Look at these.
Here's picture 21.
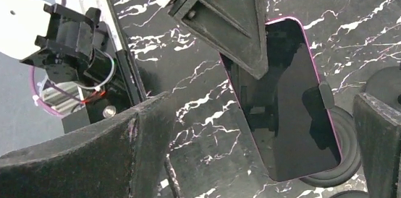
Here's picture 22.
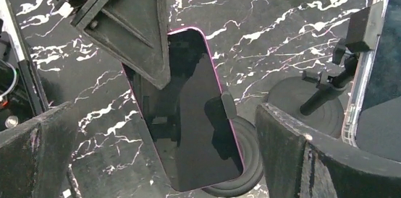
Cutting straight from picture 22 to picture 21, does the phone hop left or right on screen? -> right
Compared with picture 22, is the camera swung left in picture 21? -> yes
